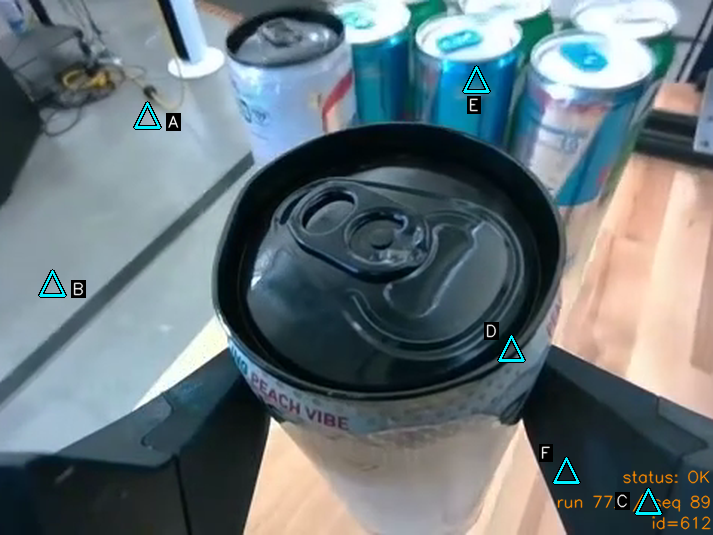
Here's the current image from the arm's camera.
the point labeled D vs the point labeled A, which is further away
The point labeled A.
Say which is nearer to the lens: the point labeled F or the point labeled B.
The point labeled F.
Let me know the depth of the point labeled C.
6.4 centimetres.
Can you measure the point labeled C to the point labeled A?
260.5 centimetres.
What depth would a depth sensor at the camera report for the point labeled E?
23.3 centimetres.
